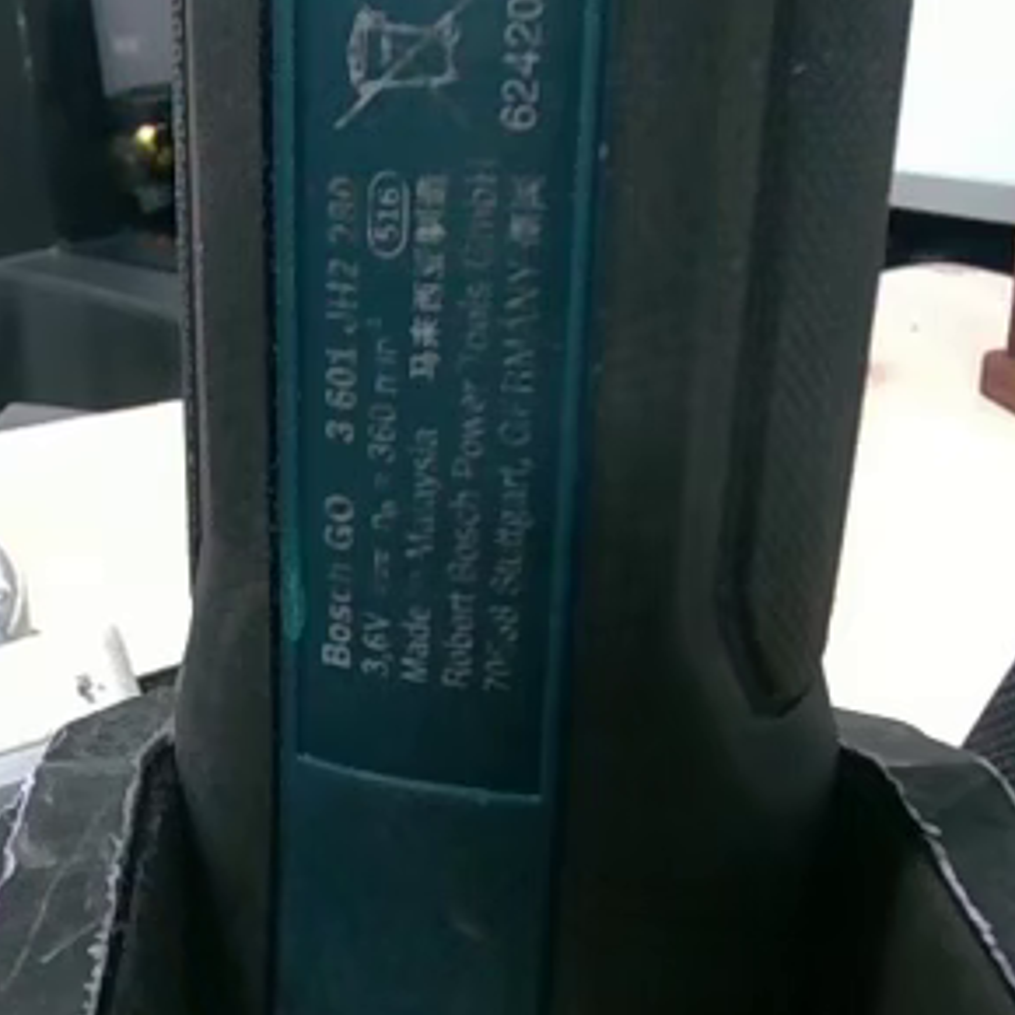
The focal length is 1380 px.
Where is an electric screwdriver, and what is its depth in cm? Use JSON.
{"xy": [540, 127], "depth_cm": 5.8}
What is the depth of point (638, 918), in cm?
6.8
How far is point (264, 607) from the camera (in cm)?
6.7
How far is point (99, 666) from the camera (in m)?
0.177
